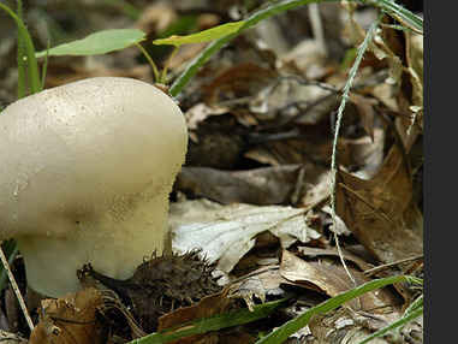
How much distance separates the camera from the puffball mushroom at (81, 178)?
0.288 m.
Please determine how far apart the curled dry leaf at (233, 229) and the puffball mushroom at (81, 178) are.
0.091 m.
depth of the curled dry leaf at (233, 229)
0.358 m.
